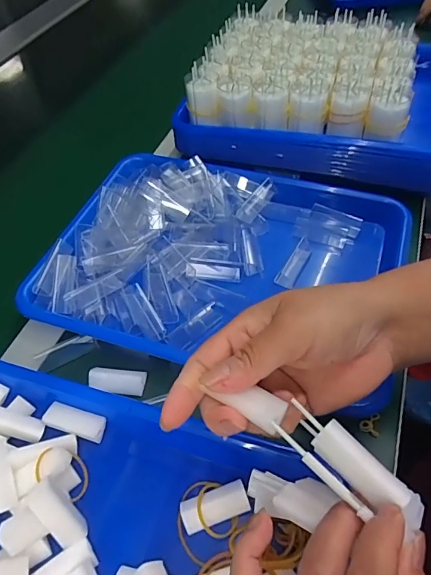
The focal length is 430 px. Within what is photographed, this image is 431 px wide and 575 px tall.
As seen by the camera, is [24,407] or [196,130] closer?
[24,407]

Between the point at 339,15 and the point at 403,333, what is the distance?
0.49 meters

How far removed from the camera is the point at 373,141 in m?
0.44

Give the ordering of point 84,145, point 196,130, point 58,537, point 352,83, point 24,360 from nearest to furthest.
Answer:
1. point 58,537
2. point 24,360
3. point 352,83
4. point 196,130
5. point 84,145

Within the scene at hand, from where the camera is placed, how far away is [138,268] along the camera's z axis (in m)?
0.41

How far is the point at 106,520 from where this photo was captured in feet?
0.99

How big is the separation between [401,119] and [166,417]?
37.9 centimetres

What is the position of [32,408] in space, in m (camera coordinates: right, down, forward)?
(-0.146, 0.097, 0.340)

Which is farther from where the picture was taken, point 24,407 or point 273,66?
point 273,66

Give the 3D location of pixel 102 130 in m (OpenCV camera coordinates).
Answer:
(-0.220, -0.303, 0.825)

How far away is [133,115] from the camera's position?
2.669 ft

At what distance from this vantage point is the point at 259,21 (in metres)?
0.57

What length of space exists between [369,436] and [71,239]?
1.071 ft

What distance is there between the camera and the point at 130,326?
38.6 centimetres

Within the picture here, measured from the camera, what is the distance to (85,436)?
32.3cm

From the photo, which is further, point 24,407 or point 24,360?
point 24,360

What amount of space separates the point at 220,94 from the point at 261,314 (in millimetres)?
321

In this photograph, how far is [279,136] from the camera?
46.6 cm

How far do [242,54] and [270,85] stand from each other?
0.09 m

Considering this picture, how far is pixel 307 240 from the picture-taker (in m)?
0.44

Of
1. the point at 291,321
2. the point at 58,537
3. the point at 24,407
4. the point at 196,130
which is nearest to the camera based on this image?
the point at 291,321

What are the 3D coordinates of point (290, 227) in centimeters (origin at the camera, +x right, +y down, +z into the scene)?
(8.2, -6.5, 46.4)

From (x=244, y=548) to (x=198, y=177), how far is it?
37.5cm
